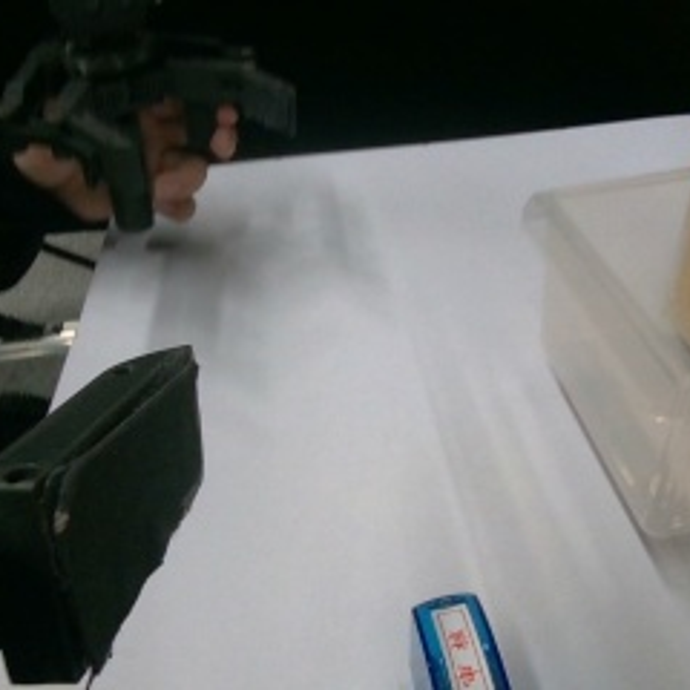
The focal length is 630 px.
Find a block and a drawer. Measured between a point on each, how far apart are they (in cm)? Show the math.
Block: at (458, 645), depth ≈ 15.9 cm
Drawer: at (645, 332), depth ≈ 18.2 cm
Gap across the image ≈ 9.9 cm
Depth gap = 18.2 − 15.9 = 2.3 cm
Straight-line distance = √(gap across the image² + depth gap²) = √(9.9² + 2.3²) = 10.2 cm
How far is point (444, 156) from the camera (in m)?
0.512
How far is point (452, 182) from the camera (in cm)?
47.6
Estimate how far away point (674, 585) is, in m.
0.231
